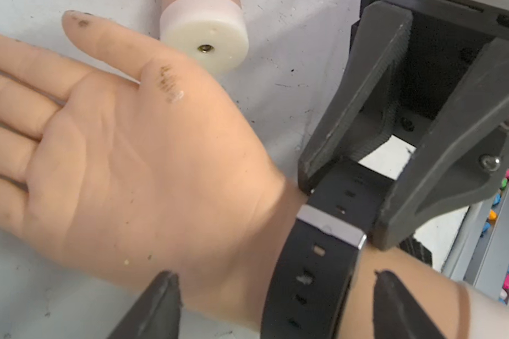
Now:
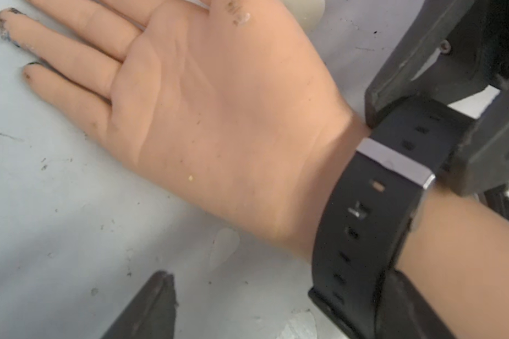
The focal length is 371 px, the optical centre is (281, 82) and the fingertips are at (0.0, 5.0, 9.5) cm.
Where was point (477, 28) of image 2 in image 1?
[384, 94]
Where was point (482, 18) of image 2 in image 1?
[387, 86]
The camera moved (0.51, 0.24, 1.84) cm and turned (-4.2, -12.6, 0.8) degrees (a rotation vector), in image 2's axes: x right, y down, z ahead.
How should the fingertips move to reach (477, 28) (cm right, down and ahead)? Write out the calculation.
Match in image 1: (384, 94)
Lens distortion: small, but non-square pixels can throw off triangulation
Depth by eye ≈ 13.6 cm
Right of the camera = (x - centre x) × depth / focal length = (477 - 281) × 13.6 / 371 = 7.2 cm
Down from the camera = (y - centre y) × depth / focal length = (28 - 82) × 13.6 / 371 = -2.0 cm
From the fingertips = (right, down, depth) - fingertips = (7.2, -2.0, 13.6) - (0.0, 5.0, 9.5) = (7.2, -7.0, 4.1) cm
Between the fingers? no
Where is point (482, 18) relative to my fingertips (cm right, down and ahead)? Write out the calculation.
Match in image 1: (387, 86)
Lens distortion: small, but non-square pixels can throw off triangulation
Depth by eye ≈ 13.4 cm
Right of the camera = (x - centre x) × depth / focal length = (482 - 281) × 13.4 / 371 = 7.3 cm
Down from the camera = (y - centre y) × depth / focal length = (18 - 82) × 13.4 / 371 = -2.3 cm
From the fingertips = (right, down, depth) - fingertips = (7.3, -2.3, 13.4) - (0.0, 5.0, 9.5) = (7.3, -7.3, 3.9) cm
Between the fingers? no
